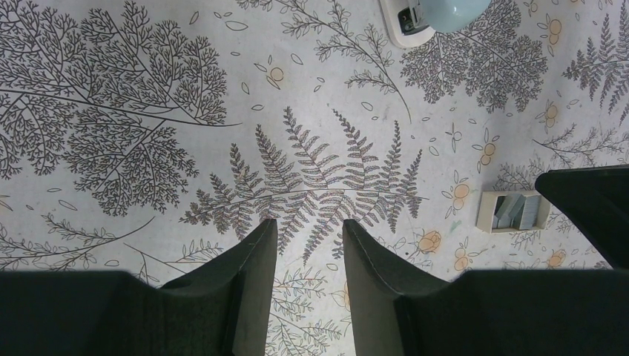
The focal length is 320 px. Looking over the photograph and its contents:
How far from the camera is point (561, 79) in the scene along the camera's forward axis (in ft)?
0.778

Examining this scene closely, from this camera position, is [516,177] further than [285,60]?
Yes

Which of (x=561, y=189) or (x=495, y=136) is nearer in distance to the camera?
(x=561, y=189)

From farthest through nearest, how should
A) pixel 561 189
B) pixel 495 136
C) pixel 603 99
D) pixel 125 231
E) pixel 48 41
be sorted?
pixel 603 99
pixel 495 136
pixel 561 189
pixel 125 231
pixel 48 41

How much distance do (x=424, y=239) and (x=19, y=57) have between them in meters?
0.255

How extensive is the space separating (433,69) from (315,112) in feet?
0.275

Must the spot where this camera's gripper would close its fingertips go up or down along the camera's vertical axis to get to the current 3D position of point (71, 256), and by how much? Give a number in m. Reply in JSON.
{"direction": "down", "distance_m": 0.022}

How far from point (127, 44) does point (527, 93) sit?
259 millimetres

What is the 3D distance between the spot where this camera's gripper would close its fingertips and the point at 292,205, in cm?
5.3

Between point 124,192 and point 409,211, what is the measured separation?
0.179m

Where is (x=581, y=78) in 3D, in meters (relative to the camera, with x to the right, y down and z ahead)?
(0.204, -0.079, 0.242)

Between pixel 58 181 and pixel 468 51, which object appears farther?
pixel 468 51

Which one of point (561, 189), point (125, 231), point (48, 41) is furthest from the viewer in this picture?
point (561, 189)

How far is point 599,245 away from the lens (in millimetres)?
184

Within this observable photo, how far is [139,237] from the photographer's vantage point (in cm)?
17.9

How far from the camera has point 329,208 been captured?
8.19 inches

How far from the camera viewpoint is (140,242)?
0.180 meters

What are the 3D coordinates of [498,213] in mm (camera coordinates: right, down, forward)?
(137, 25, 239)

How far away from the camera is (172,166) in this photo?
0.575 feet

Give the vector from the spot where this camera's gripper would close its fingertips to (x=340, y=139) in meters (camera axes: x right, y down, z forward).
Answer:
(0.018, -0.045, 0.050)

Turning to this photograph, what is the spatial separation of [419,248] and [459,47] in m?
0.141

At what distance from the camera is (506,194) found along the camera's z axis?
0.773 feet

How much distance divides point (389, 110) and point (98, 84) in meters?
0.162

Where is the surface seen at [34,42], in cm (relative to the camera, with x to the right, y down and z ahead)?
(-13.0, -6.4, 14.6)

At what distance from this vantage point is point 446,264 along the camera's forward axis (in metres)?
0.248

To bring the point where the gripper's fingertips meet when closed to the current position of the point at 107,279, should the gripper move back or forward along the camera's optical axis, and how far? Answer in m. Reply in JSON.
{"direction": "back", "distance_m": 0.116}

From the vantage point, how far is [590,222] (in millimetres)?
191
